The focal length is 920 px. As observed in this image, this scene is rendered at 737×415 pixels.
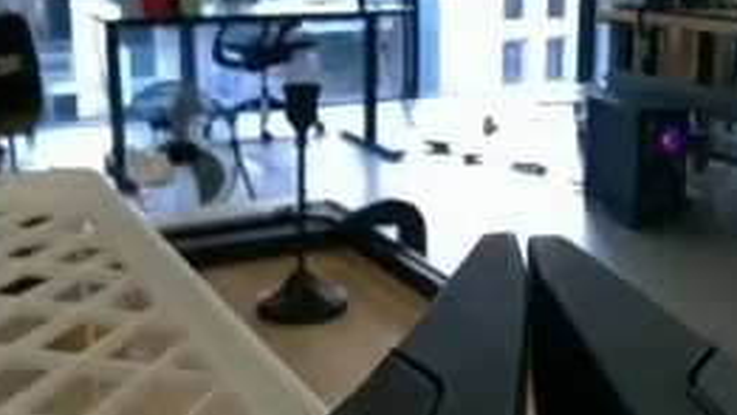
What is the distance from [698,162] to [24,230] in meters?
3.73

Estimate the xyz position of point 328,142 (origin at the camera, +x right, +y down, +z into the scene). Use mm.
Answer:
(-192, -336, 4733)

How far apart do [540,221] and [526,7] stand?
1.87 metres

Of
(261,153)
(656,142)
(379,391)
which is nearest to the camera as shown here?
(379,391)

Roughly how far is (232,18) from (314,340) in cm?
403.2

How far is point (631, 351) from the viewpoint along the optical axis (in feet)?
0.25

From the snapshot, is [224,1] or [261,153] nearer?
[261,153]

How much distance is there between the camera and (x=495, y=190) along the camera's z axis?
13.684 feet

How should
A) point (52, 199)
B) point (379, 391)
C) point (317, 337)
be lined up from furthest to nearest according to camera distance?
point (317, 337), point (52, 199), point (379, 391)

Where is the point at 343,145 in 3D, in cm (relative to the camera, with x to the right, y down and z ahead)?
(-12.1, -32.4, 476.4)

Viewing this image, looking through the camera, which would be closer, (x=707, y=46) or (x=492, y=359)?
(x=492, y=359)

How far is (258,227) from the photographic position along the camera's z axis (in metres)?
0.87

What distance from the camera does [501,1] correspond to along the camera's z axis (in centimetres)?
511.9

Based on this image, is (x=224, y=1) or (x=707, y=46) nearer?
(x=707, y=46)

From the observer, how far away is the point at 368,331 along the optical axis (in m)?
0.66

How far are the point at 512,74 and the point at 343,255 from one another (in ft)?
14.95

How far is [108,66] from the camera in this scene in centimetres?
439.2

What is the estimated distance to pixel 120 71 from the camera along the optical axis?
174.06 inches

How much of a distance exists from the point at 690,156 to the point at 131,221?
12.015 feet

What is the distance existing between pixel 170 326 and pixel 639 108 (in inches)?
142.54

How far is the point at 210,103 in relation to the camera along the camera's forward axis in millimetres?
4441

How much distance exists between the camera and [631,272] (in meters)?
3.25

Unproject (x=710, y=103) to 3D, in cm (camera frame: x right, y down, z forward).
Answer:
(140.5, -42.7, 366.7)
